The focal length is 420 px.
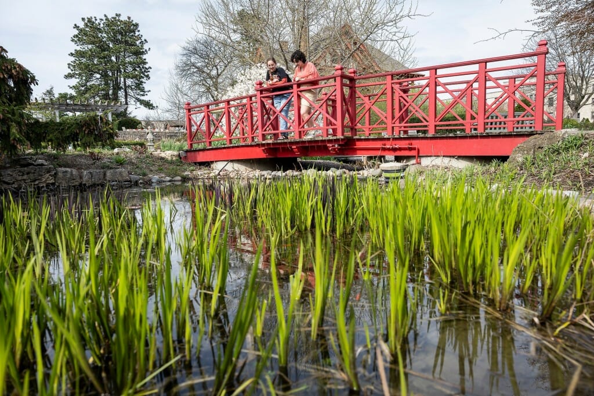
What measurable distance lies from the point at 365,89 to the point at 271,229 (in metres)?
12.8

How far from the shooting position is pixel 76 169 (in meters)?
8.75

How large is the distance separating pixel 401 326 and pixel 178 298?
0.98 m

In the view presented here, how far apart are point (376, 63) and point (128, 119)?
18829 millimetres

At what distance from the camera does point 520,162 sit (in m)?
5.36

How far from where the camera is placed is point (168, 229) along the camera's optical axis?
3.39 metres

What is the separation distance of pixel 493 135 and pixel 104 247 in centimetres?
663

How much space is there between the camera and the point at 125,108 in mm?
26406

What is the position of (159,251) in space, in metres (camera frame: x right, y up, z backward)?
(-0.67, -0.26, -2.04)

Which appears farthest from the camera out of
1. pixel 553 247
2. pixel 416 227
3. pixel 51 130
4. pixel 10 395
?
pixel 51 130

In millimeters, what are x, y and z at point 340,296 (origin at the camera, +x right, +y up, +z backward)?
(119, -268, -1136)

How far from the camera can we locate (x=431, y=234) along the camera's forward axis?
202 cm

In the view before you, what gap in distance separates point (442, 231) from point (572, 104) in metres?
28.1

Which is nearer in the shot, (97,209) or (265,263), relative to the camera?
(265,263)

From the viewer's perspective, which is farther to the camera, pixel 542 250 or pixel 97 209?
pixel 97 209

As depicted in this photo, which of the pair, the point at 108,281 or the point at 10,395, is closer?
the point at 10,395

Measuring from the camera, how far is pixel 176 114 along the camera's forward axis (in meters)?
34.1

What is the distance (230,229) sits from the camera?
3340 mm

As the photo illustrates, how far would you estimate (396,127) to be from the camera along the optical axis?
827cm

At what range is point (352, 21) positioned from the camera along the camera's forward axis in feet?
45.7

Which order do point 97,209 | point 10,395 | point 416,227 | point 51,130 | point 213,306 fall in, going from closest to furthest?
1. point 10,395
2. point 213,306
3. point 416,227
4. point 97,209
5. point 51,130

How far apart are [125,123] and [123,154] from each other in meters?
17.8

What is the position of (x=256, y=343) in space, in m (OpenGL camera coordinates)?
(-0.13, -0.48, -1.38)
